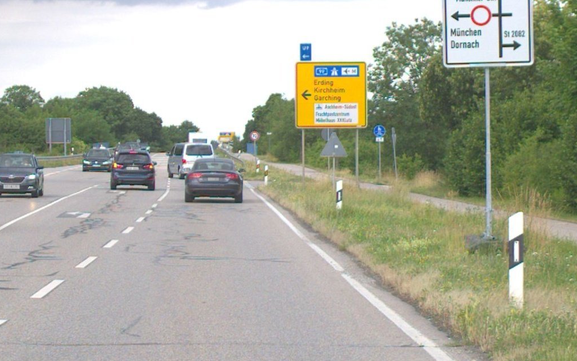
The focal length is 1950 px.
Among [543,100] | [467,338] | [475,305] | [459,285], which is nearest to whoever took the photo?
[467,338]

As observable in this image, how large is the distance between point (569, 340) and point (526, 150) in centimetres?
5191

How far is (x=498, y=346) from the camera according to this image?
14952mm

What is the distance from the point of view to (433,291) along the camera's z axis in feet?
68.9

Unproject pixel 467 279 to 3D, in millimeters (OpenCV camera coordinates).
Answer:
(1941, 1073, 21216)

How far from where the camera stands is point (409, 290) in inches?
892

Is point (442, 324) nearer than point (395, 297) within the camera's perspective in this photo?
Yes

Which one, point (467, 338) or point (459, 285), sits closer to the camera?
point (467, 338)

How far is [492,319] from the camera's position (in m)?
16.0

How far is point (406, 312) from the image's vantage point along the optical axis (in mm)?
19351

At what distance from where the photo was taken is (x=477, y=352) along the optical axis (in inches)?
594

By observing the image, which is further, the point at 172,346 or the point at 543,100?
the point at 543,100

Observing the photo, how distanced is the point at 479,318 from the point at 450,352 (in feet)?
4.28

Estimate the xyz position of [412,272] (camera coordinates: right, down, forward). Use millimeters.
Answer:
(1523, 1123, 24078)

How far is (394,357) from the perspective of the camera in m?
14.7

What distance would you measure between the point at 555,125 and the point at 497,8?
38565mm

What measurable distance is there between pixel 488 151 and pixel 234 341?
5403 centimetres

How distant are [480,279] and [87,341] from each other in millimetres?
6405

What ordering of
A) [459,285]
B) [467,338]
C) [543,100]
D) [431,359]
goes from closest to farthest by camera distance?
[431,359]
[467,338]
[459,285]
[543,100]

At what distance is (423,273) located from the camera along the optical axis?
76.1ft

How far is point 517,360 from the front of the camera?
14.0 m

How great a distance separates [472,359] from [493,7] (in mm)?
12965

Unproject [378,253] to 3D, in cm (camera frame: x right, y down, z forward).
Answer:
(134, 108, 2907)
